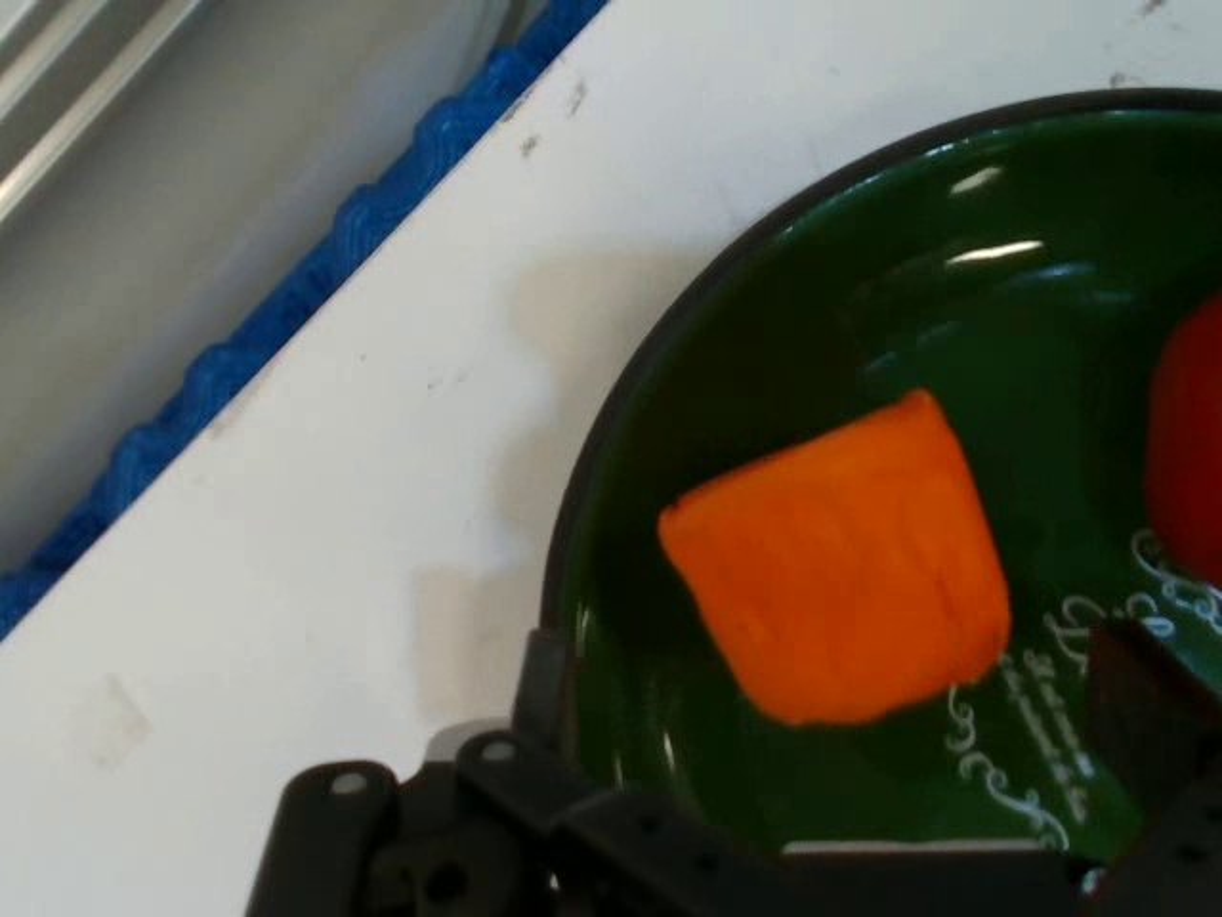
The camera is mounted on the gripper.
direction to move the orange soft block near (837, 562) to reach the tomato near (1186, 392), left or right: right
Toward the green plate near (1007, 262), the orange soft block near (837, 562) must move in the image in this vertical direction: up.
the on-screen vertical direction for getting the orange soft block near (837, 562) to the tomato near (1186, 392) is up
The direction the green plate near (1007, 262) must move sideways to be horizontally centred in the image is left.
